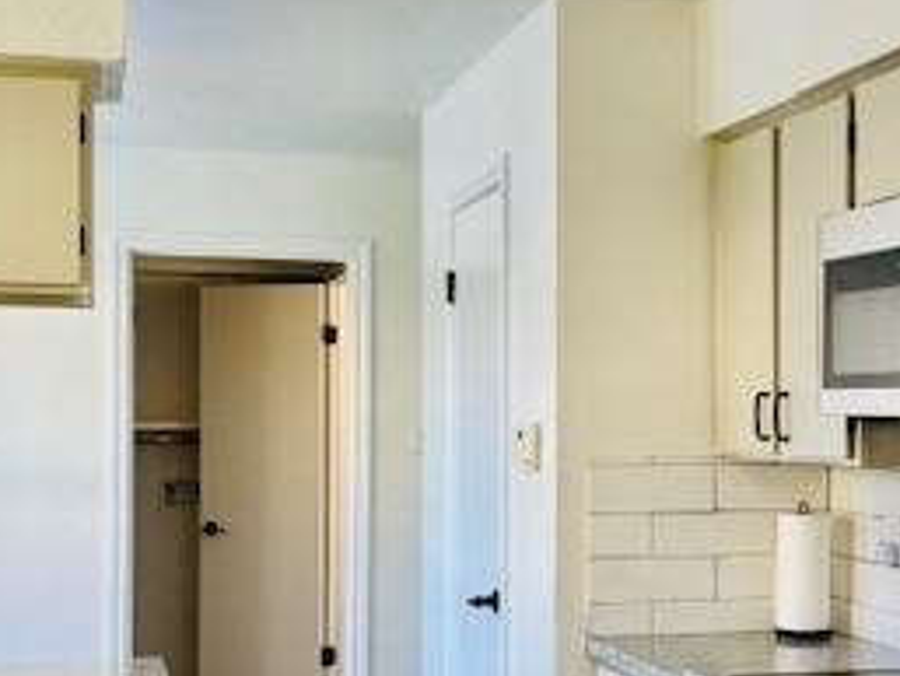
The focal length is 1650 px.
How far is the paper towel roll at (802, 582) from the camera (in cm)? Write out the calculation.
Opposite edges: (802, 509), (802, 639)
Physical size ≈ 31.0 cm
Size in the image = 639 − 509 = 130 px
Distance from the camera = focal length × physical size ÷ size in the image = 1650 × 31.0 ÷ 130 = 393.5 cm
